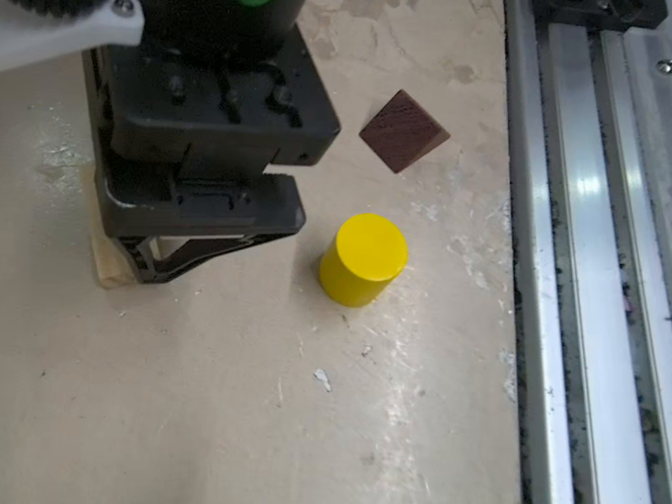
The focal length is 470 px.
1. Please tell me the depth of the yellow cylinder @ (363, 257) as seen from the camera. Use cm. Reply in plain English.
The camera is 21.1cm from the yellow cylinder @ (363, 257).
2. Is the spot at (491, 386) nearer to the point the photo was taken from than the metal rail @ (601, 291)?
Yes
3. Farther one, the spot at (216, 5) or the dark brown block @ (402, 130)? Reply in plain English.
Looks like the dark brown block @ (402, 130).
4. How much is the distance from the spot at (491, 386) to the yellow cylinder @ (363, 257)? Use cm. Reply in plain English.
My estimate is 8.0cm.
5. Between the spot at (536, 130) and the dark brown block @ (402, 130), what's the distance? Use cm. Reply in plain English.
They're about 8.1cm apart.
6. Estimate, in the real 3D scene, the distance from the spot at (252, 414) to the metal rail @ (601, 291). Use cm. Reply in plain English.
About 17.7cm apart.
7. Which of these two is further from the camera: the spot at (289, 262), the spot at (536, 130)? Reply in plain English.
The more distant is the spot at (536, 130).
